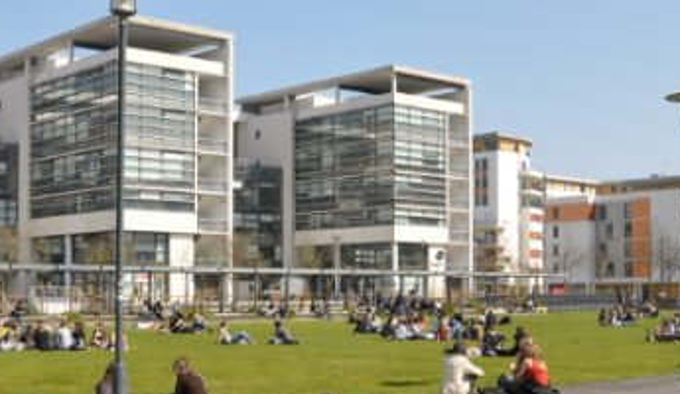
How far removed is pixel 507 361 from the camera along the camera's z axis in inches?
1234

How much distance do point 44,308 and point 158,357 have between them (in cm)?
4438

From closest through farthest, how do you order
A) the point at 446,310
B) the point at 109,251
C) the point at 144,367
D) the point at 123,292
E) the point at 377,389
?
the point at 123,292 → the point at 377,389 → the point at 144,367 → the point at 446,310 → the point at 109,251

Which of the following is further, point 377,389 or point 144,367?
point 144,367

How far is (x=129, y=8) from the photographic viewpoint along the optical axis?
14.1 meters

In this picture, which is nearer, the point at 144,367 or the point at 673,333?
the point at 144,367

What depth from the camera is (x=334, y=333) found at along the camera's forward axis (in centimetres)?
4649

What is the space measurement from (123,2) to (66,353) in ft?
70.4

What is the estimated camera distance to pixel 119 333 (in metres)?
14.0

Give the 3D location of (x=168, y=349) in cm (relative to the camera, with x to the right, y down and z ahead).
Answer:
(-551, 491, 3563)

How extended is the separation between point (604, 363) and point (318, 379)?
9.06m

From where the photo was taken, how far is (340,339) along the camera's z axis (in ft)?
136

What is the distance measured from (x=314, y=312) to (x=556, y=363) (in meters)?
42.9

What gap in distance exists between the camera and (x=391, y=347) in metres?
36.8

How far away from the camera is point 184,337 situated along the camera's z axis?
43.5m

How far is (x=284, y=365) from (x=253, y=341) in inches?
465

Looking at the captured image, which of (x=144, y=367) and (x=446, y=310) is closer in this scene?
(x=144, y=367)

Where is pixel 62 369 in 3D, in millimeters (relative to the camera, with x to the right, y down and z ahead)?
(-6771, 4207, 27029)

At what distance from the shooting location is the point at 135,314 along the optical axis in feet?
221

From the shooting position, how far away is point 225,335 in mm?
38720

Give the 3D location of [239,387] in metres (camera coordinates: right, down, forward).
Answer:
(-2.03, 3.84, 22.35)

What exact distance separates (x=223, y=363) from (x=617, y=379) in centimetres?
1046

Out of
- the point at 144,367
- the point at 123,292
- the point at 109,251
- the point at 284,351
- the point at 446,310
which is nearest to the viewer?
the point at 123,292
